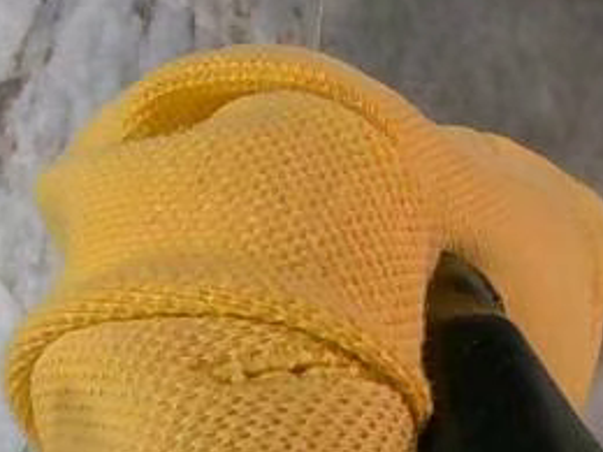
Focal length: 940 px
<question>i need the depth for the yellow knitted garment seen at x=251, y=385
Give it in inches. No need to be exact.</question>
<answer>2 inches</answer>
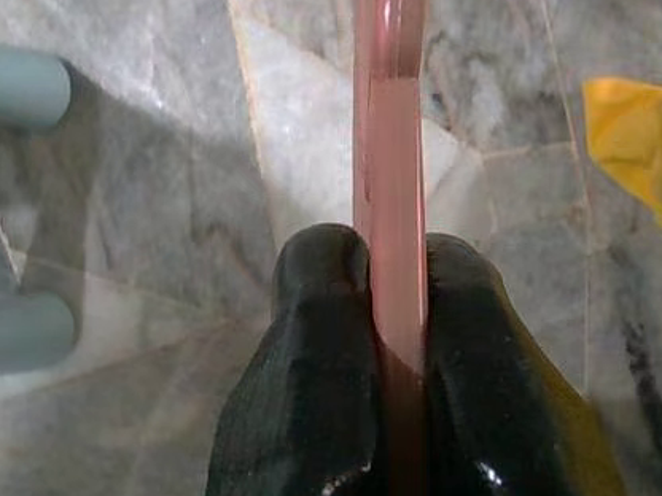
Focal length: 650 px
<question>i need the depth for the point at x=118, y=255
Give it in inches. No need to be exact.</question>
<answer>29 inches</answer>
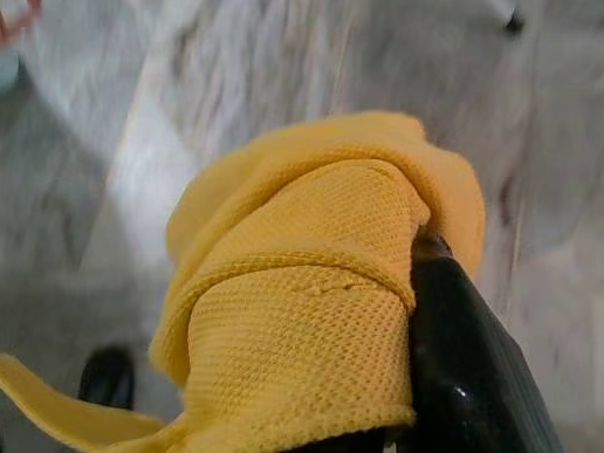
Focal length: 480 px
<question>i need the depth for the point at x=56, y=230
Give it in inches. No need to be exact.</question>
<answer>30 inches</answer>
